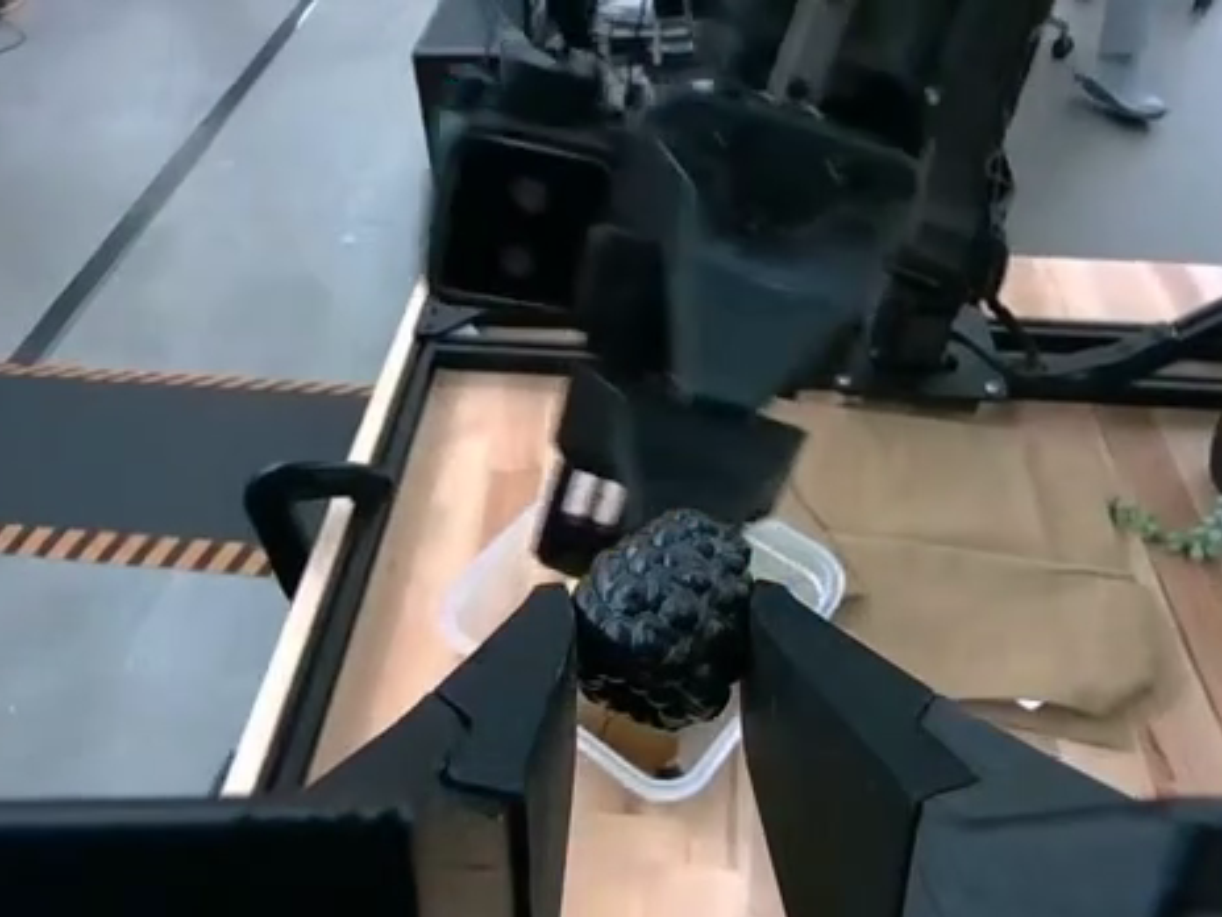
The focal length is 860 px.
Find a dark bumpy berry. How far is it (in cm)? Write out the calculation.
Location: (667, 583)
Edges: (662, 517), (662, 728)
Size in the image = 728 − 517 = 211 px
Real size ≈ 2.6 cm
Distance from the camera = focal length × real size / size in the image = 860 × 2.6 / 211 = 10.6 cm
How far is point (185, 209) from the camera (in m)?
2.46
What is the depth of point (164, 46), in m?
3.19
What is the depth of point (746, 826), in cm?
43.9
